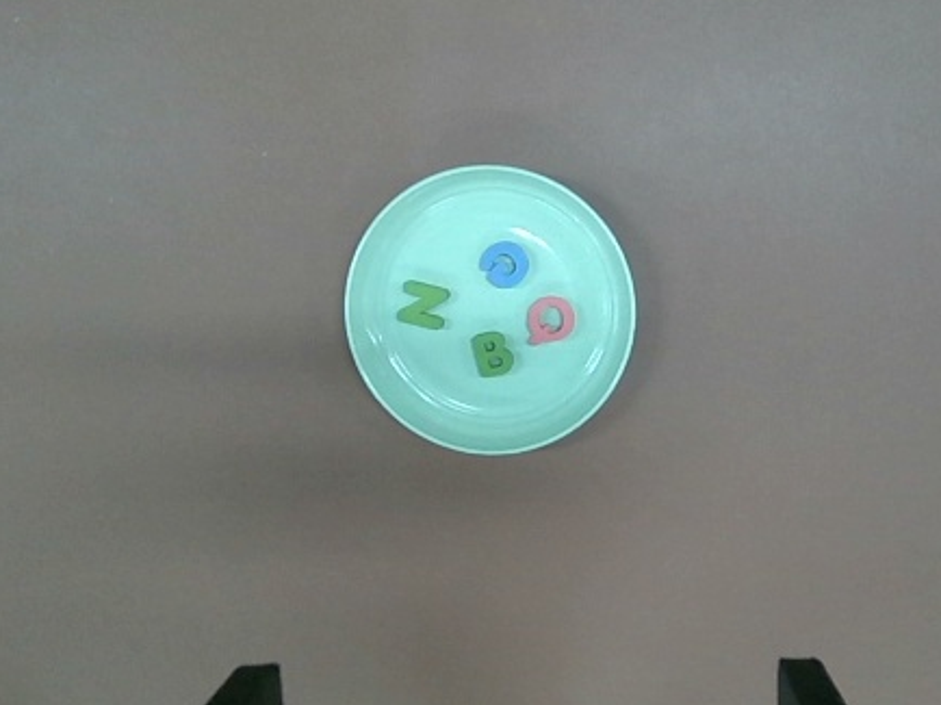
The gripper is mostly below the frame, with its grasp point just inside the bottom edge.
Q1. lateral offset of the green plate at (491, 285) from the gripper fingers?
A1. My estimate is 5.1 cm to the left.

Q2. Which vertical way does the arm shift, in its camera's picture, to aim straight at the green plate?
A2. The gripper should go up.

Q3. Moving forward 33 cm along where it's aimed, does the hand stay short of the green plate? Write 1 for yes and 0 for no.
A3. 1

